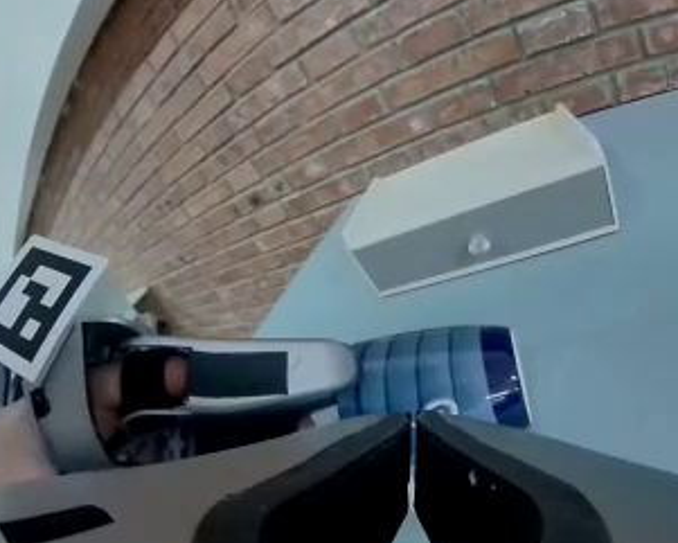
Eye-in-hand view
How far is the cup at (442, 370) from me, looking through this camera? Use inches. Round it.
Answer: 6 inches.
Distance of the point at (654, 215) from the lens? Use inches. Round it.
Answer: 8 inches.
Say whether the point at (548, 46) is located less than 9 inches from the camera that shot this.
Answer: No.
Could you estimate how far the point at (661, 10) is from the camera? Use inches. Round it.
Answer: 10 inches.
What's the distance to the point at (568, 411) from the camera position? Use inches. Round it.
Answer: 6 inches.
